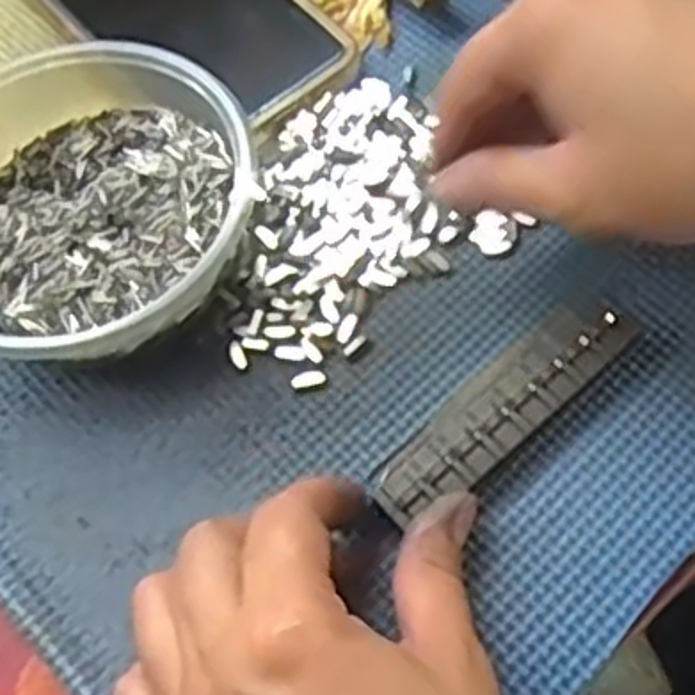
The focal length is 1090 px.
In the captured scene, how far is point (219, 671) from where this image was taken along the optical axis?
0.838 feet

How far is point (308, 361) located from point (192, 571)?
90 millimetres

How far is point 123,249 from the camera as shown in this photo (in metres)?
0.355

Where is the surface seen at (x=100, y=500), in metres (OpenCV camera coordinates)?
(-0.076, 0.047, 0.343)

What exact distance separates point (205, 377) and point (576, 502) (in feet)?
0.407

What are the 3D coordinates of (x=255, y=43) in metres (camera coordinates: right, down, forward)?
(-0.034, -0.114, 0.412)

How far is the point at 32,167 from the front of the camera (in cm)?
38.2

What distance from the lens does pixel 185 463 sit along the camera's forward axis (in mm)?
344

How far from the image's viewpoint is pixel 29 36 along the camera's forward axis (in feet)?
1.443

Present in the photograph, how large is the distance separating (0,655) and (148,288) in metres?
0.119

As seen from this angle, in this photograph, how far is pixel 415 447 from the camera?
0.323m

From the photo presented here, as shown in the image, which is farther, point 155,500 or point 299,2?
point 299,2

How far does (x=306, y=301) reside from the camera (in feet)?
1.192

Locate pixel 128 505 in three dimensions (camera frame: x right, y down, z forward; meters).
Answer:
(-0.067, 0.049, 0.340)

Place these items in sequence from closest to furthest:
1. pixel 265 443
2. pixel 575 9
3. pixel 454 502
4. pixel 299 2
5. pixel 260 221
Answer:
pixel 575 9 → pixel 454 502 → pixel 265 443 → pixel 260 221 → pixel 299 2

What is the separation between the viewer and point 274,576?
26.5 cm

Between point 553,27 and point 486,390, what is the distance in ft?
0.367

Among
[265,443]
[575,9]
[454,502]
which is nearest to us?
[575,9]

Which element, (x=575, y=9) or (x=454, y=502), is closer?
(x=575, y=9)

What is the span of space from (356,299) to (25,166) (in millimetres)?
124

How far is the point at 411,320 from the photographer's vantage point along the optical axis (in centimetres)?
35.8

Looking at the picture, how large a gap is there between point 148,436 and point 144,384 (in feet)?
0.058
